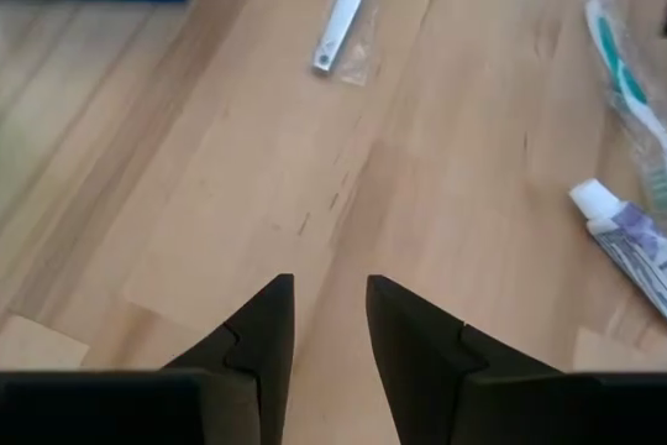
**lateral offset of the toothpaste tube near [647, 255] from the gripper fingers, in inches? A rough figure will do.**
7 in to the right

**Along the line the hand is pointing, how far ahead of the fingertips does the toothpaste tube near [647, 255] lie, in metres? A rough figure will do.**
About 0.09 m

